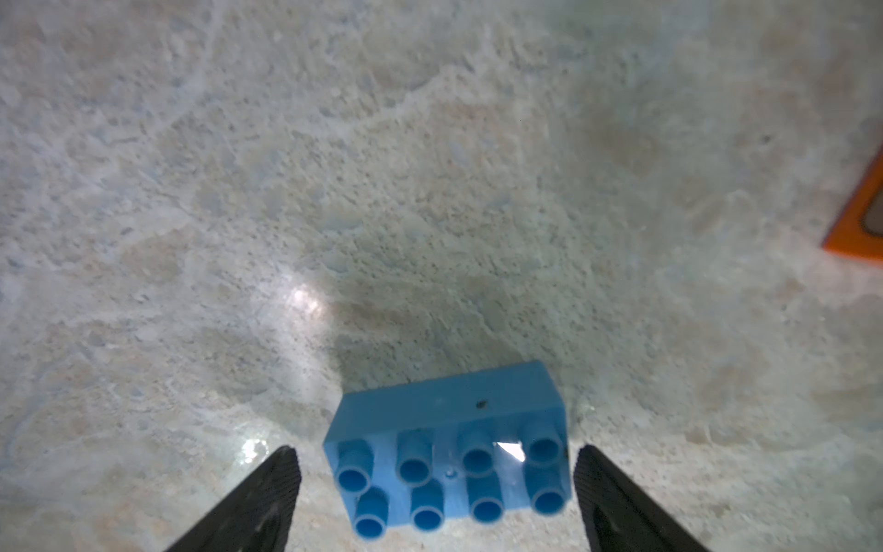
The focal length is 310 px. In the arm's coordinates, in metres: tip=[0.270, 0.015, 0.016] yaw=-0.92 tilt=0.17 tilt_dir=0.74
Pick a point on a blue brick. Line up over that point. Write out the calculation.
Blue brick: pixel (444, 406)
Spot straight below the gripper: (436, 457)
Error right in the picture ≈ 0.002 m
Error up in the picture ≈ 0.020 m
Picture right, in the arm's axes = (cos(yaw), sin(yaw)) = (cos(-0.92), sin(-0.92)) = (0.606, -0.796)
Picture up, in the arm's axes = (-sin(yaw), cos(yaw)) = (0.796, 0.606)
Move = error right * picture right + error up * picture up = 0.002 * (0.606, -0.796) + 0.020 * (0.796, 0.606) = (0.017, 0.011) m
Target = tip + move = (0.270, 0.015) + (0.017, 0.011) = (0.287, 0.026) m
Distance to move = sqrt(0.017^2 + 0.011^2) = 0.02025 m
Already lined up (within 0.02 m)? 0.02025 >= 0.02, so no
